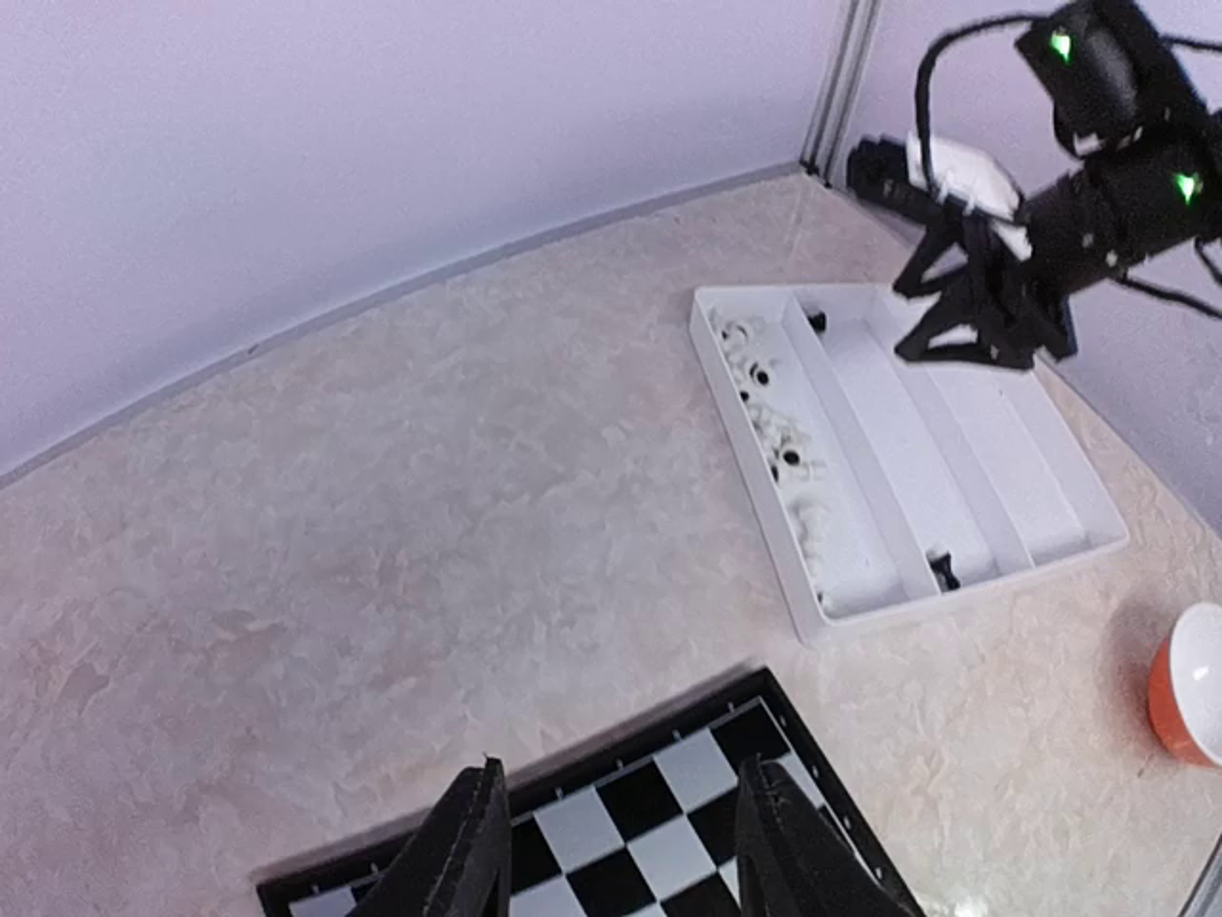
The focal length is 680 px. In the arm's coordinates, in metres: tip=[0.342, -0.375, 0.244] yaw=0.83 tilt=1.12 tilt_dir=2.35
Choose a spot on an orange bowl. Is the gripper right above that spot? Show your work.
Orange bowl: at (1173, 702)
Spot straight below the gripper: (578, 870)
Gap right in the picture ≈ 0.351 m
Gap up in the picture ≈ 0.040 m
Picture right, in the arm's axes = (cos(yaw), sin(yaw)) = (cos(0.83), sin(0.83)) = (0.675, 0.738)
Picture up, in the arm's axes = (-sin(yaw), cos(yaw)) = (-0.738, 0.675)
Move = gap right × picture right + gap up × picture up = 0.351 × (0.675, 0.738) + 0.040 × (-0.738, 0.675) = (0.207, 0.286) m
New position = tip + move = (0.342, -0.375) + (0.207, 0.286) = (0.549, -0.089) m
Length of the move = √(0.207² + 0.286²) = 0.353 m
Lined up (within 0.02 m)? 0.353 ≥ 0.02, so no
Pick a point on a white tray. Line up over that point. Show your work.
White tray: at (957, 459)
Spot straight below the gripper: (578, 870)
Gap right in the picture ≈ 0.263 m
Gap up in the picture ≈ 0.246 m
Picture right, in the arm's axes = (cos(yaw), sin(yaw)) = (cos(0.83), sin(0.83)) = (0.675, 0.738)
Picture up, in the arm's axes = (-sin(yaw), cos(yaw)) = (-0.738, 0.675)
Move = gap right × picture right + gap up × picture up = 0.263 × (0.675, 0.738) + 0.246 × (-0.738, 0.675) = (-0.004, 0.360) m
New position = tip + move = (0.342, -0.375) + (-0.004, 0.360) = (0.338, -0.015) m
Length of the move = √((-0.004)² + 0.360²) = 0.360 m
Lined up to begin with (within 0.02 m)? 0.360 ≥ 0.02, so no
